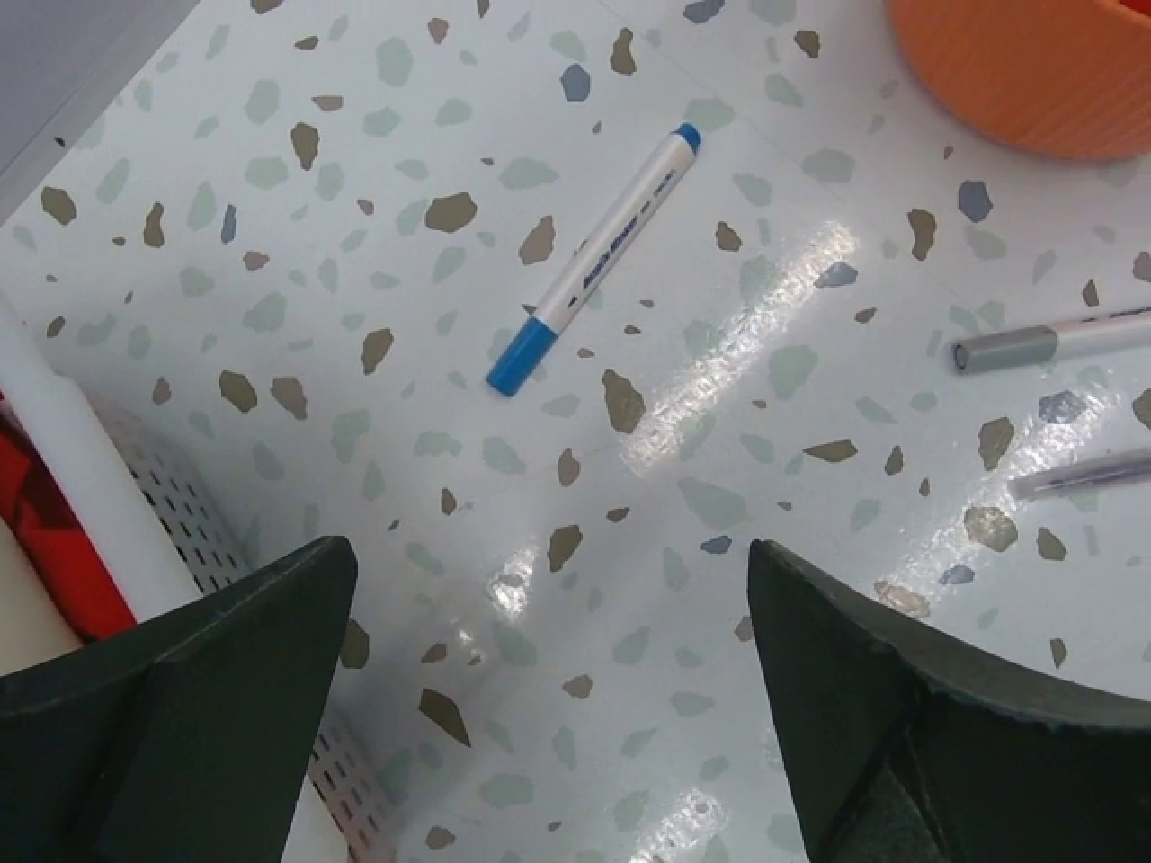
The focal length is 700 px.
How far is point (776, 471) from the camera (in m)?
0.26
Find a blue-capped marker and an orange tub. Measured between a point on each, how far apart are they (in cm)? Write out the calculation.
Blue-capped marker: at (673, 157), depth ≈ 26.1 cm
Orange tub: at (1049, 76), depth ≈ 19.7 cm
Difference across the image ≈ 9.9 cm
Depth difference = 26.1 − 19.7 = 6.4 cm
Distance = √(difference across the image² + depth difference²) = √(9.9² + 6.4²) = 11.8 cm
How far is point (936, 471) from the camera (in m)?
0.25
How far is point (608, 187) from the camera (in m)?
0.27
